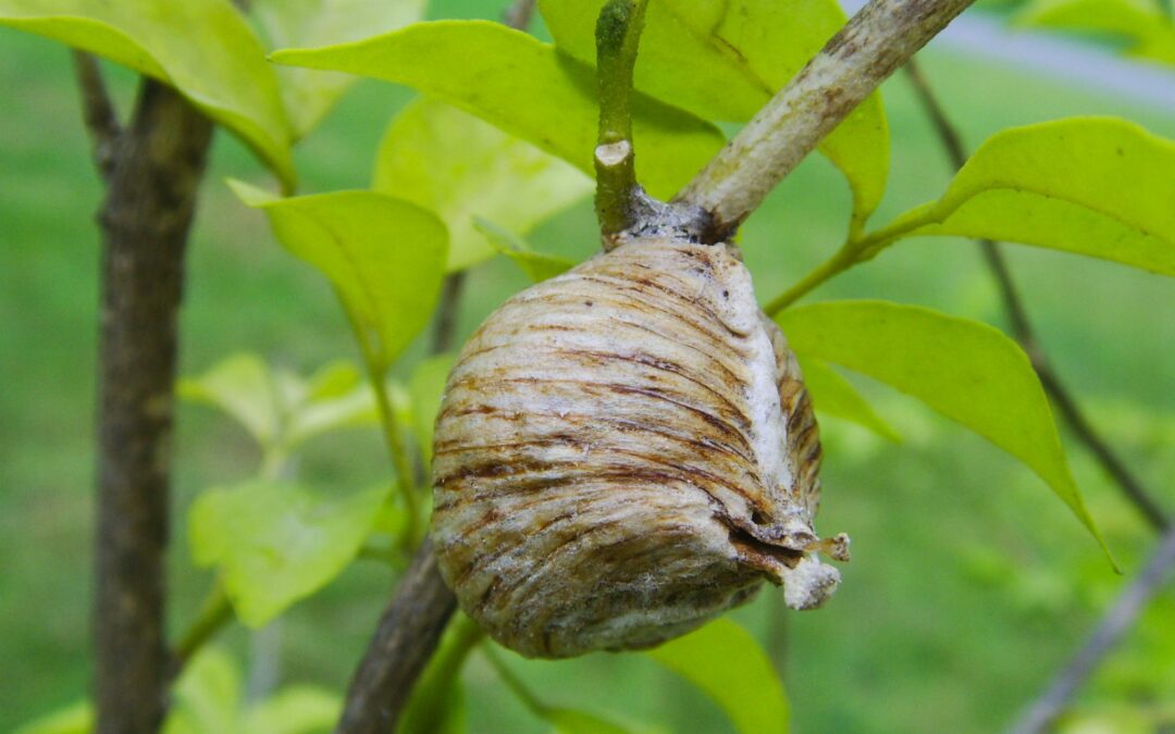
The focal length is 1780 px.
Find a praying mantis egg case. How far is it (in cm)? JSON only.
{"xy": [629, 456], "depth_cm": 9.5}
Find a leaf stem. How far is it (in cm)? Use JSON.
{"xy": [391, 432], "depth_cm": 13.3}
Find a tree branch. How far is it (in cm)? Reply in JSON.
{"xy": [137, 396], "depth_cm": 14.0}
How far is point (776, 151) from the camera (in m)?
0.100
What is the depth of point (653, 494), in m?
0.094
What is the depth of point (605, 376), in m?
0.096
